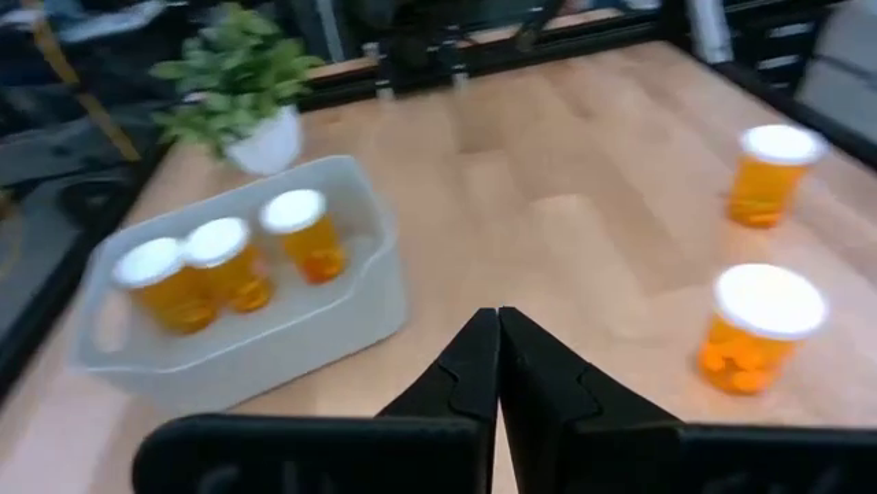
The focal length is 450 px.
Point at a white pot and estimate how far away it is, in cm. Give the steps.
Location: (263, 155)
Opposite edges: (241, 168), (299, 127)
Span in the image = sqrt((299 - 241)^2 + (168 - 127)^2) = 71 px
Actual span ≈ 8.0 cm
Distance = focal length * actual span / span in the image = 450 * 8.0 / 71 = 50.7 cm
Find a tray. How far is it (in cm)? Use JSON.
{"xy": [208, 369], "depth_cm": 25.9}
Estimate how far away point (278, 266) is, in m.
0.378
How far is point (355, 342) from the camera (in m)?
0.295
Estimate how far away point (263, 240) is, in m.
0.360
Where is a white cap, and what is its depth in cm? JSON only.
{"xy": [772, 302], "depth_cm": 21.8}
